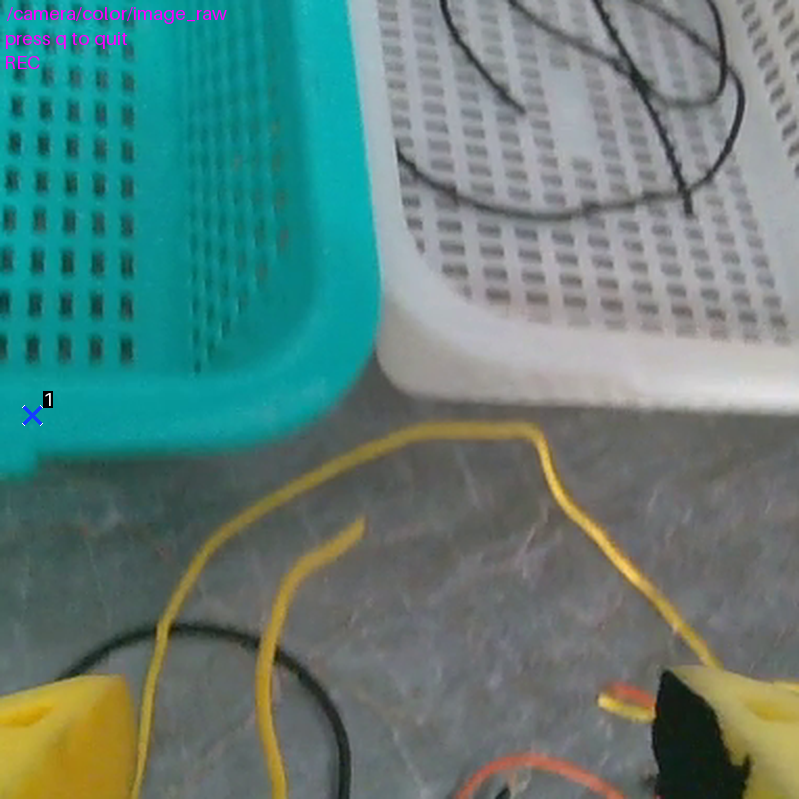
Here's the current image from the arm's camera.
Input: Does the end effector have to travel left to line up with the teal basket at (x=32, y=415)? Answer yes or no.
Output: yes
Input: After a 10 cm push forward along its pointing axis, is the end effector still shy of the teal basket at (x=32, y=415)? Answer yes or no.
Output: no
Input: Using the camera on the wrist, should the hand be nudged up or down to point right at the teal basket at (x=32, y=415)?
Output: up
